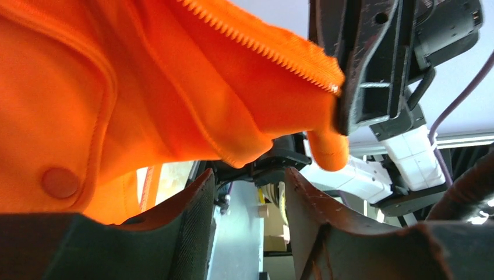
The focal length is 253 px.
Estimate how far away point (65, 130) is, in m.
0.13
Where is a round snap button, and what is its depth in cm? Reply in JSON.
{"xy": [61, 182], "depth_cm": 12.3}
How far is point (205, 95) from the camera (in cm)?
13.4
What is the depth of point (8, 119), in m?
0.11
